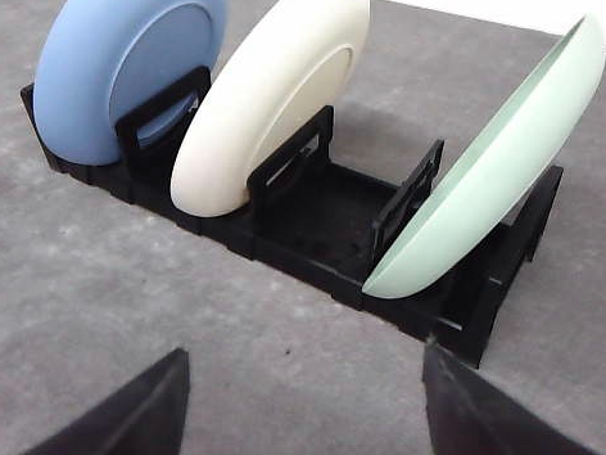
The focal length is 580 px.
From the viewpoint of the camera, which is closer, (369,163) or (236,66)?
(236,66)

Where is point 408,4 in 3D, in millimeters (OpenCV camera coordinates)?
(136, -287, 748)

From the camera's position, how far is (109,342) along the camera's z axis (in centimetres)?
38.4

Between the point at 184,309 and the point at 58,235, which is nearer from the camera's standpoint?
the point at 184,309

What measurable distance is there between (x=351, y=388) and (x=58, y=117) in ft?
0.88

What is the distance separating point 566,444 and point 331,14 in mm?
295

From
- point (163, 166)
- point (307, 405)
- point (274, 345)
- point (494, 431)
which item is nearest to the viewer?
point (494, 431)

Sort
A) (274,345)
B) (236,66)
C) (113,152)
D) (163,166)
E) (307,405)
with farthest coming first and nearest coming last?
(163,166), (113,152), (274,345), (307,405), (236,66)

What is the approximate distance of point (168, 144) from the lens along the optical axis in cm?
51.0

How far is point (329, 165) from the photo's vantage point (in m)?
0.48

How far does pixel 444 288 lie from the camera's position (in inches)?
13.75

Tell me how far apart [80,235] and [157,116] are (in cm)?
11.4

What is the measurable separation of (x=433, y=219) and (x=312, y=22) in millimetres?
137

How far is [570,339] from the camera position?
375 millimetres

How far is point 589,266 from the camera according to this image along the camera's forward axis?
41.9 centimetres

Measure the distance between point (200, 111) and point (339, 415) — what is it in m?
0.19

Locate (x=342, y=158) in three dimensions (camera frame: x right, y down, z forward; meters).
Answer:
(0.035, -0.062, 0.522)

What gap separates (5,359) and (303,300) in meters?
0.20

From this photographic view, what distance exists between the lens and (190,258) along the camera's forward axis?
0.44 meters

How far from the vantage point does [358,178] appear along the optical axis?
1.554 feet

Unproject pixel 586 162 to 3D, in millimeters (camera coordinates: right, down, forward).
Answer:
(245, -56, 505)

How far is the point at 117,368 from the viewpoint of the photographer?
369 mm

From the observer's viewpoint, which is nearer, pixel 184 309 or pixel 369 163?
pixel 184 309
